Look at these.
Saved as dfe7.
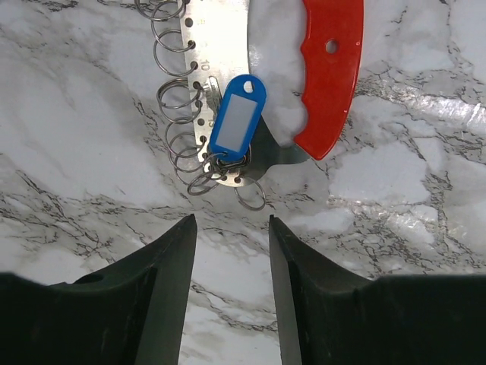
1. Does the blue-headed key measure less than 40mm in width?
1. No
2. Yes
2
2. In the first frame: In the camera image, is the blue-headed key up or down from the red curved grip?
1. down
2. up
1
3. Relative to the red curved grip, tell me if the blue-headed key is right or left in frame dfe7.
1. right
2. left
2
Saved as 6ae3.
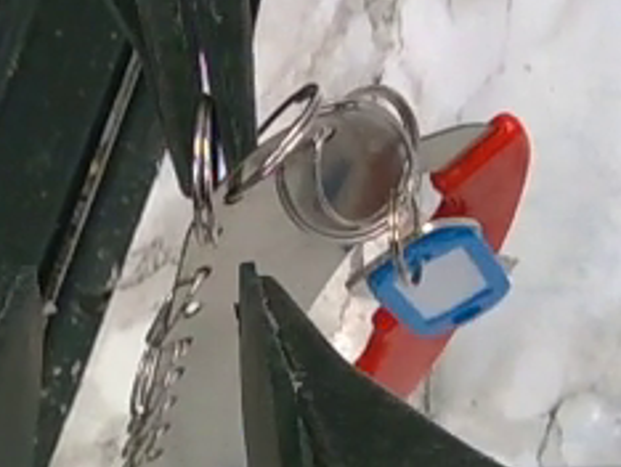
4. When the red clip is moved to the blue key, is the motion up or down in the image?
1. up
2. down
2
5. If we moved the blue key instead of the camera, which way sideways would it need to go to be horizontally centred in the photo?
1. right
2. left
2
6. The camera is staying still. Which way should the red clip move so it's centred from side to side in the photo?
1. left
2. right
1
